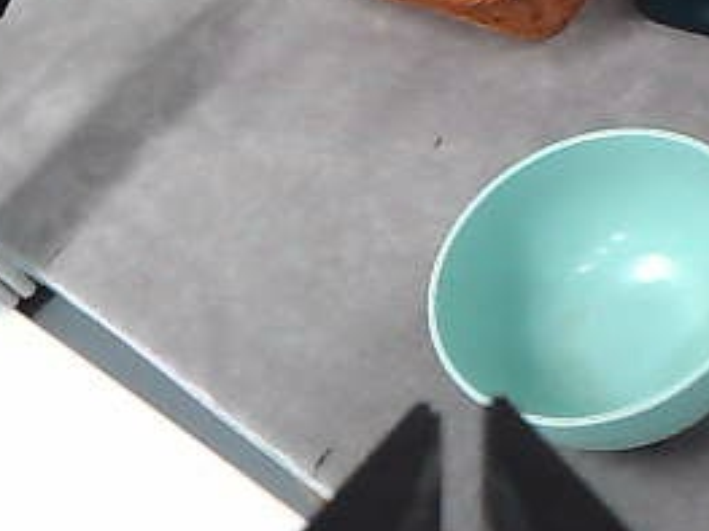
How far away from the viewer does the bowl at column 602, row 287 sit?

That's 46.3 cm.

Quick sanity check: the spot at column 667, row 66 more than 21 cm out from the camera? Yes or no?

yes

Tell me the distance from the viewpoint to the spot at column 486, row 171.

Looks like 53.3 cm.

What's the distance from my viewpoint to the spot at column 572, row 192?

46.3 cm, roughly.

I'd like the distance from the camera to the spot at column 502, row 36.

The camera is 57.9 cm from the spot at column 502, row 36.

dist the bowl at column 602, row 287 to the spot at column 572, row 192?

My estimate is 3.8 cm.

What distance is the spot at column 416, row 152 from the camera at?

Close to 56.0 cm.

